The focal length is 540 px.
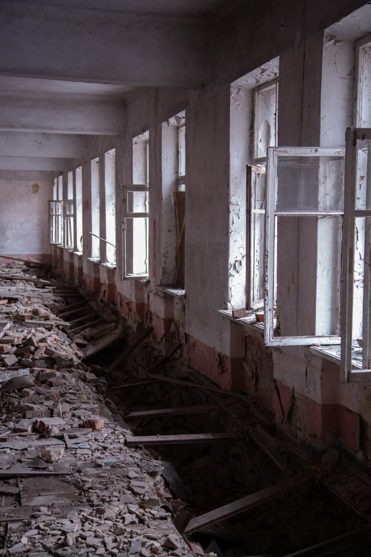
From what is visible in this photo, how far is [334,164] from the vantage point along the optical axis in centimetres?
418

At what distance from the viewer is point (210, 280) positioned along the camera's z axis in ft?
20.7

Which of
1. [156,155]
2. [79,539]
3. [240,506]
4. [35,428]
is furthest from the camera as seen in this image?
[156,155]

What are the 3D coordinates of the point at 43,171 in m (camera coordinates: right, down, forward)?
(-5.80, -4.40, 22.28)

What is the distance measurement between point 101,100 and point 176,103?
3305 mm

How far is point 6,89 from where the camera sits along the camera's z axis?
9375 millimetres

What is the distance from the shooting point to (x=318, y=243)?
13.7ft

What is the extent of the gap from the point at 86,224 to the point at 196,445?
961 centimetres

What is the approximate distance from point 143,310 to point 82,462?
5.05m

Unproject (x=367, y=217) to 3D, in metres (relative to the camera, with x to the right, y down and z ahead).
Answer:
(1.17, -0.39, 3.50)

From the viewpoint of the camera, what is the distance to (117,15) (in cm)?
559

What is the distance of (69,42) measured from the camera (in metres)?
5.50

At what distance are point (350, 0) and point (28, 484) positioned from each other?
418cm

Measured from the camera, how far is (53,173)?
21.6 metres

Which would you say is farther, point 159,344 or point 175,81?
point 159,344

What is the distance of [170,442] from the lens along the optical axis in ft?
17.4

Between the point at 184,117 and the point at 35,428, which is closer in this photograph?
the point at 35,428

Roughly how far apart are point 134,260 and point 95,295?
4.12m

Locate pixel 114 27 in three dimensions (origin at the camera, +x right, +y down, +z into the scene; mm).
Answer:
(-729, -2593, 5617)

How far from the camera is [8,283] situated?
1627 centimetres

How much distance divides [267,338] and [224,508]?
55.9 inches

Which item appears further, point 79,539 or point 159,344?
point 159,344

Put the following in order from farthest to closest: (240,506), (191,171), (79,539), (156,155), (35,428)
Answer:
(156,155)
(191,171)
(35,428)
(240,506)
(79,539)
